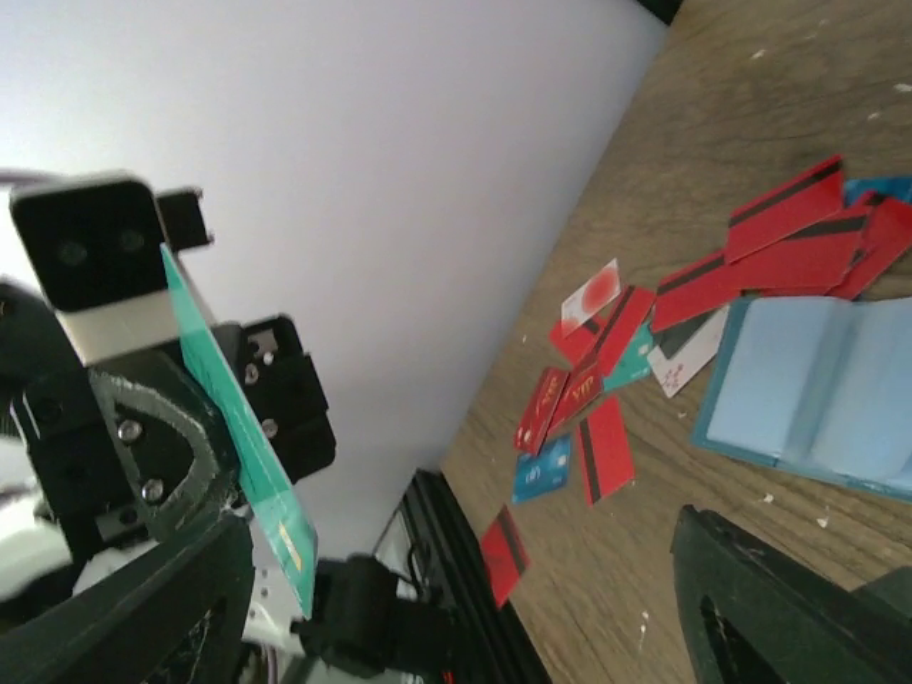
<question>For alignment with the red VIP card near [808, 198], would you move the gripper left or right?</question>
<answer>Right.</answer>
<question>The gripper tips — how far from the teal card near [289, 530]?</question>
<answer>0.041 m.</answer>
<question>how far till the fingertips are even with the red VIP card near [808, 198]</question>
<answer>0.313 m.</answer>
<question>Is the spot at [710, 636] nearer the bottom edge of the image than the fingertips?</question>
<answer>Yes.</answer>
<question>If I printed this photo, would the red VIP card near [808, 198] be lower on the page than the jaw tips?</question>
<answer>No.</answer>
